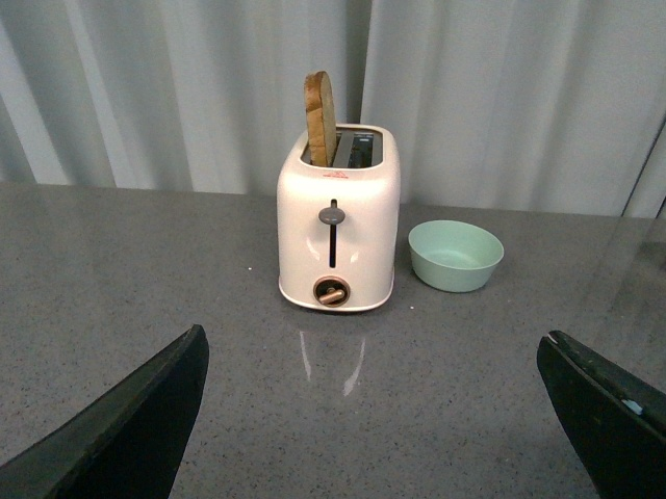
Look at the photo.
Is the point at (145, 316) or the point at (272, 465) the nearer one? The point at (272, 465)
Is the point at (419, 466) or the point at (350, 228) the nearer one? The point at (419, 466)
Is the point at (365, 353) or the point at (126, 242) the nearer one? The point at (365, 353)
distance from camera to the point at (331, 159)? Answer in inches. 18.7 in
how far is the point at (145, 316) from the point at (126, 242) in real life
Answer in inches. 7.5 in
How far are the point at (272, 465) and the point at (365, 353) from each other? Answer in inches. 5.8 in
